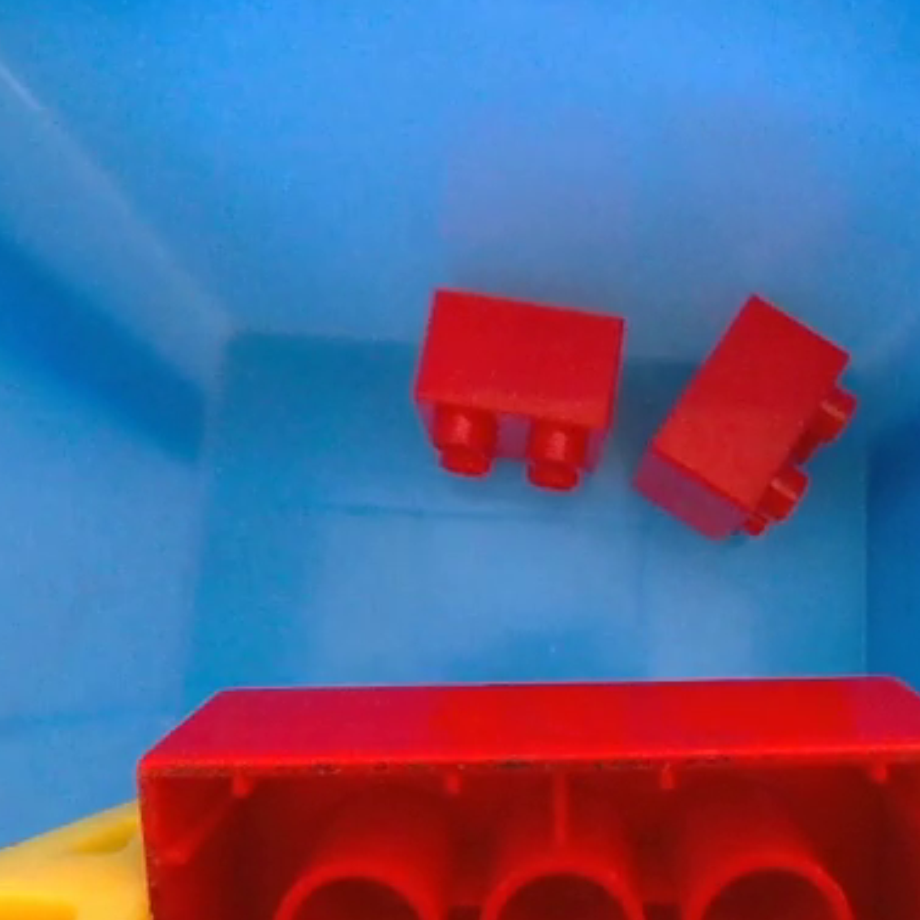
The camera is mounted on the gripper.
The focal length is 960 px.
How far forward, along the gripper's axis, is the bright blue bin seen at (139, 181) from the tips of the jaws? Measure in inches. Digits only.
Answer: 2.4
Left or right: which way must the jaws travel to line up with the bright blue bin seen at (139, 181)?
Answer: left
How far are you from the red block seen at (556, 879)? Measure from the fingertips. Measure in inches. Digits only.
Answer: 1.0
